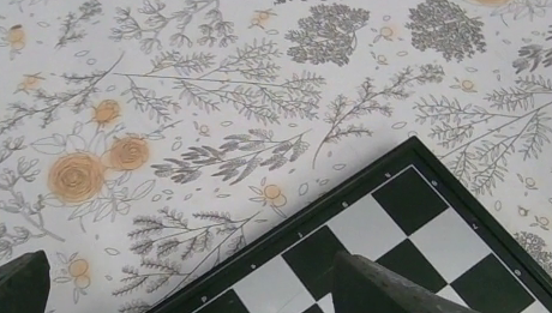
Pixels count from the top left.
**Distance from camera: which is greater, the point at (286, 292) or the point at (321, 5)?**
the point at (321, 5)

**Checking: how far is the point at (106, 211) from my camera right now, in cm?**
33.7 centimetres

**What depth would a depth sensor at the camera report for the point at (276, 24), in cm?**
42.2 centimetres

**distance the point at (276, 24) and the point at (118, 163)
(in cm)**
16.8 centimetres

**What distance is the point at (118, 163) from the camera at, in cm?**
35.4 centimetres

**What's the z-distance of the point at (205, 52) from the camera, in cm?**
40.4 centimetres

**What distance is the point at (252, 199) from the camera at, in cm?**
35.2 centimetres

